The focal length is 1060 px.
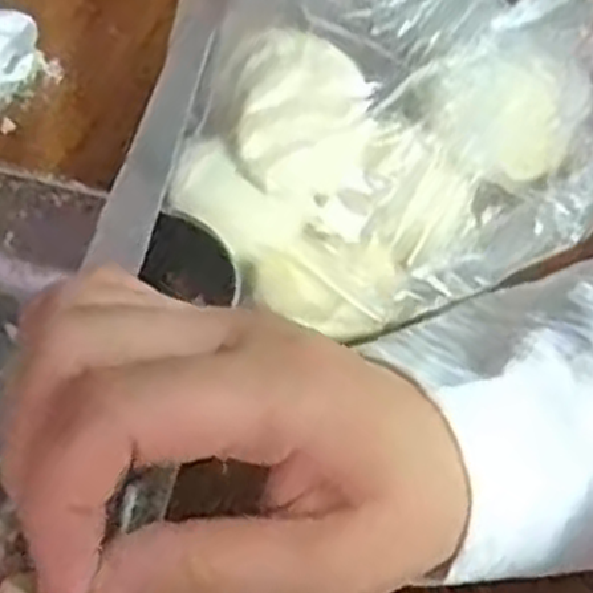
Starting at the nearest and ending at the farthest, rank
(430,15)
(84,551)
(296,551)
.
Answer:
(84,551), (296,551), (430,15)

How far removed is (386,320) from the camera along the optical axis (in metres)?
0.354

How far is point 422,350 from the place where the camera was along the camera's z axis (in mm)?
311

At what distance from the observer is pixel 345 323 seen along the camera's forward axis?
1.160 feet

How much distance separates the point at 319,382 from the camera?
227 millimetres

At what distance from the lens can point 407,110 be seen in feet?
1.210

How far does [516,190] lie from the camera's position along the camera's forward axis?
15.01 inches

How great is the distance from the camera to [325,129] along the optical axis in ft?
1.173

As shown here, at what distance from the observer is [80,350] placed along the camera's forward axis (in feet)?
0.729

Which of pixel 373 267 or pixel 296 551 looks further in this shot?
pixel 373 267

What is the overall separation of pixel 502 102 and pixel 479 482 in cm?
16.9

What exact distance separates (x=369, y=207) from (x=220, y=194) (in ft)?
0.165

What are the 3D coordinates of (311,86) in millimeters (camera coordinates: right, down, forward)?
(5, -71, 365)

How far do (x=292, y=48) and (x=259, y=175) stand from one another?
51 mm

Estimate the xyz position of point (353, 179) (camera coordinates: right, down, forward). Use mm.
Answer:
(19, -39, 358)

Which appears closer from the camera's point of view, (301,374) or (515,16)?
(301,374)

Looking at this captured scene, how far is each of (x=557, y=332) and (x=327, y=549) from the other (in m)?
0.106

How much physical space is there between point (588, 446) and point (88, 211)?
17.1cm

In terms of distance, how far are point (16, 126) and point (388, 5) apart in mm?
150

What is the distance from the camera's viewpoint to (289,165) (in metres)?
0.356

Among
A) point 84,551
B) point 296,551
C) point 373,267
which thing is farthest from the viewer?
point 373,267

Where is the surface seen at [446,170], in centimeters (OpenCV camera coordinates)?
(5.2, -4.4, 37.4)

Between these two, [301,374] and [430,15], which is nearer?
[301,374]
